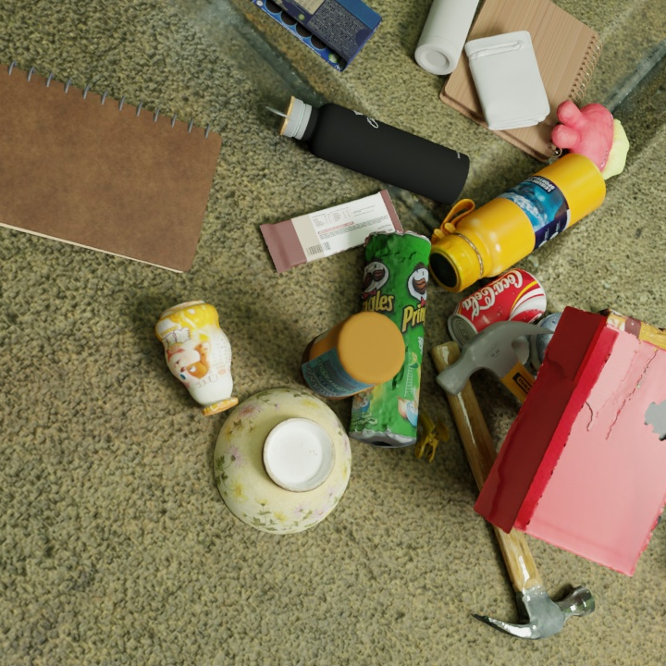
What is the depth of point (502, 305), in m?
0.921
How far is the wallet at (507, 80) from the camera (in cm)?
102.7
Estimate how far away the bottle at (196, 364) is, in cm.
82.2
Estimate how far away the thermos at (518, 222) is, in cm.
98.7
